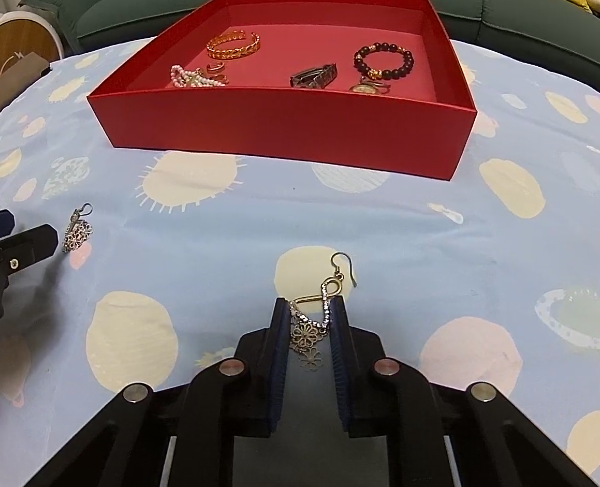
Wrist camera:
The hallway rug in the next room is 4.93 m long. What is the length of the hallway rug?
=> The hallway rug is 4.93 m long.
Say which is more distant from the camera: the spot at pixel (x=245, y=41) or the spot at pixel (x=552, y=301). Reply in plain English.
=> I think the spot at pixel (x=245, y=41).
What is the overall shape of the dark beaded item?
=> A round ring
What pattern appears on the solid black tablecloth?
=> The tablecloth is light blue, with pale spots.
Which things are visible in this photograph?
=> Open box, jewellery, gripper, tablecloth, sofa
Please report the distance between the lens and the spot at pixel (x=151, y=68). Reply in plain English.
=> About 22.2cm.
